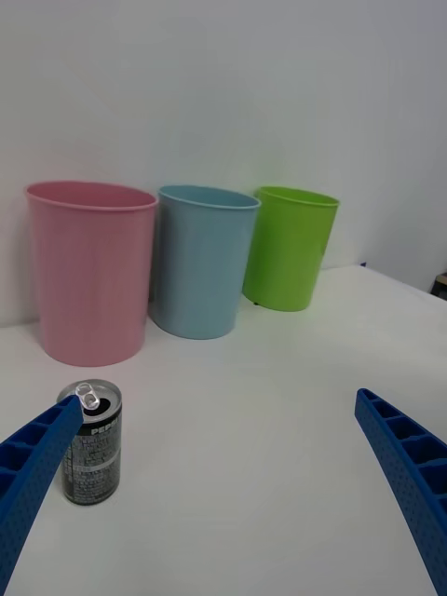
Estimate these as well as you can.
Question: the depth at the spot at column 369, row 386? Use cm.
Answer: 55.1cm

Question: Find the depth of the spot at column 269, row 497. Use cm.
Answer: 35.4cm

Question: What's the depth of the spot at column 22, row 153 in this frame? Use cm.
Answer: 48.0cm

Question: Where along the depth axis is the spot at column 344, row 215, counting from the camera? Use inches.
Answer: 38.5in

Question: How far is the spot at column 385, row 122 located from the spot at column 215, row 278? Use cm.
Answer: 67.7cm

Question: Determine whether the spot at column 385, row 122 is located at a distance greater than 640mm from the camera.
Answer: Yes

